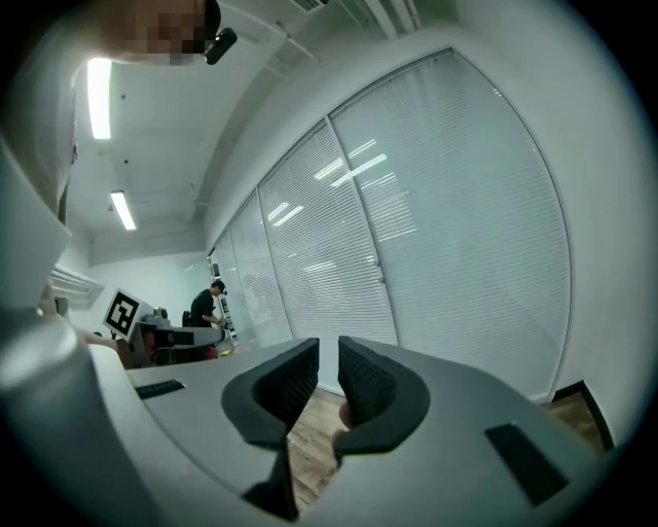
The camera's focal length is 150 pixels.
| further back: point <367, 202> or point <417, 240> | point <367, 202> |
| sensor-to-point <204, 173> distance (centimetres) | 232.4 |
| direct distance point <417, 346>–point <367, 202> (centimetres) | 101.7 |
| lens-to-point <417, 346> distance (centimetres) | 86.4 |
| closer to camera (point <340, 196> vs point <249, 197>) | point <340, 196> |
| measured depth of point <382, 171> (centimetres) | 88.6 |
